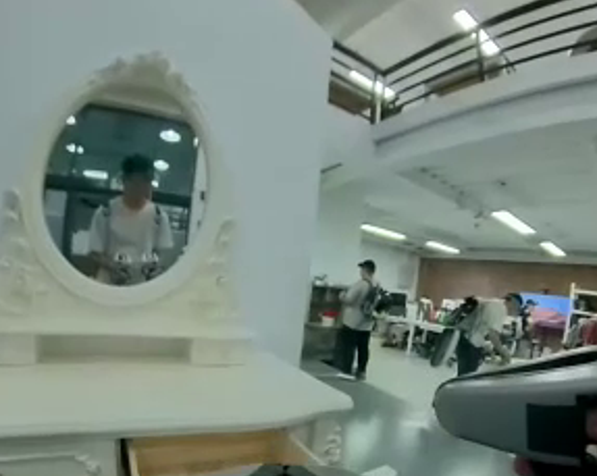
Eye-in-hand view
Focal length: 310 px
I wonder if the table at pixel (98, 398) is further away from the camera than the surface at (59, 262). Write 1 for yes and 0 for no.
0
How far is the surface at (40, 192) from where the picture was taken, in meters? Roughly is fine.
approx. 0.65 m
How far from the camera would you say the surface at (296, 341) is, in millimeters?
approx. 1093 mm
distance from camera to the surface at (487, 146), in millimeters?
approx. 2671 mm
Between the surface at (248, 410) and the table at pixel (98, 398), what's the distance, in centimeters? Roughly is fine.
approx. 28 cm
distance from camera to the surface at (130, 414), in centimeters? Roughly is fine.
approx. 41 cm
